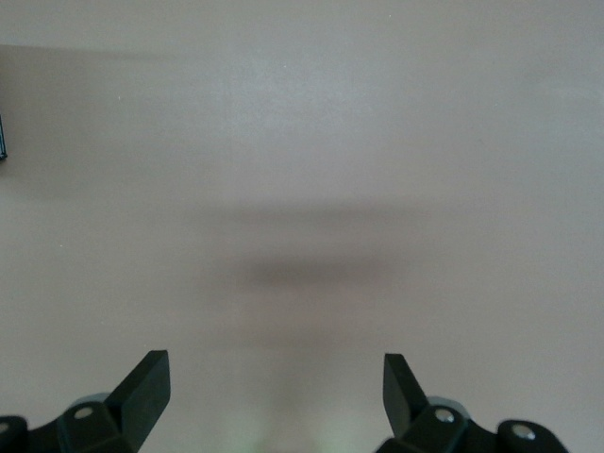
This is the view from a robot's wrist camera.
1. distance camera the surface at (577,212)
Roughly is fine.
around 57 centimetres
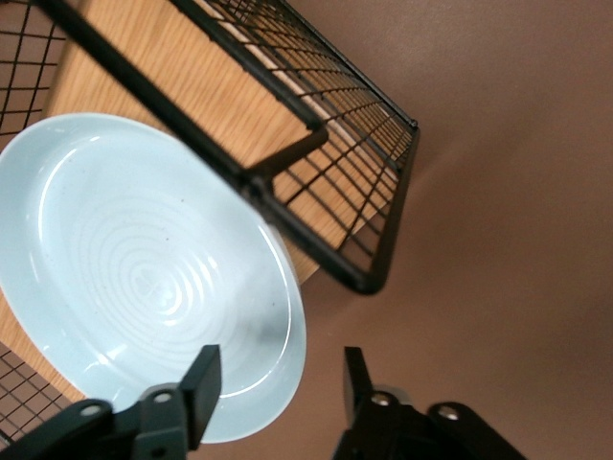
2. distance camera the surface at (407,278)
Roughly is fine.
around 34 centimetres
